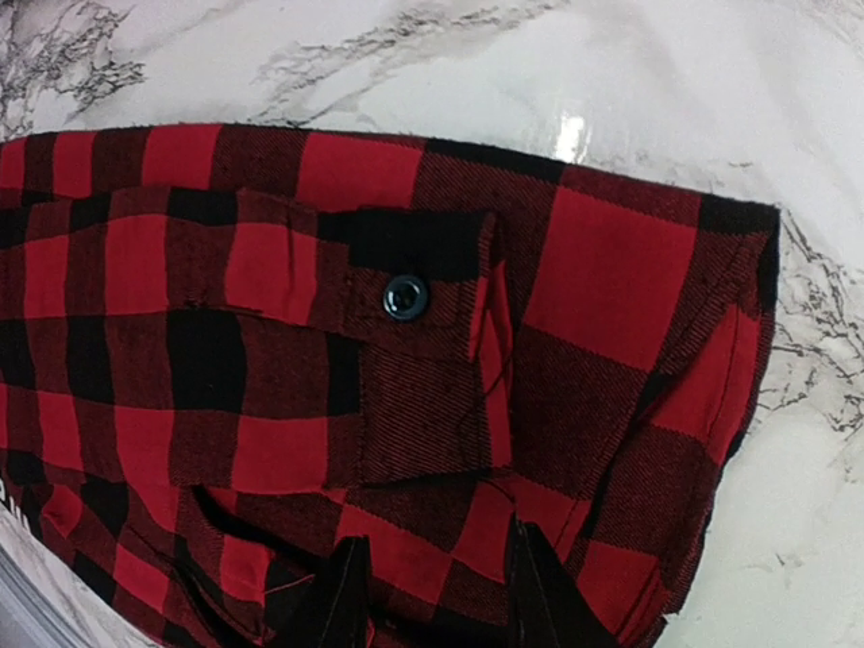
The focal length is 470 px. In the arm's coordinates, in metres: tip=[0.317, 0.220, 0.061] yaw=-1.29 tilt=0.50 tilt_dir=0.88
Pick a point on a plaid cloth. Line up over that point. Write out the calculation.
Plaid cloth: pixel (220, 411)
Going straight down, the gripper lands at: (464, 490)
Error right in the image ~ -0.085 m
Error up in the image ~ 0.019 m
Image right, in the arm's axes = (cos(yaw), sin(yaw)) = (cos(-1.29), sin(-1.29)) = (0.277, -0.961)
Image up, in the arm's axes = (-sin(yaw), cos(yaw)) = (0.961, 0.277)
Move = error right * image right + error up * image up = -0.085 * (0.277, -0.961) + 0.019 * (0.961, 0.277) = (-0.005, 0.087) m
New position = tip + move = (0.317, 0.220) + (-0.005, 0.087) = (0.312, 0.307) m
Distance to move = sqrt((-0.005)**2 + 0.087**2) = 0.087 m
Lined up before moving (within 0.02 m)? 0.087 >= 0.02, so no
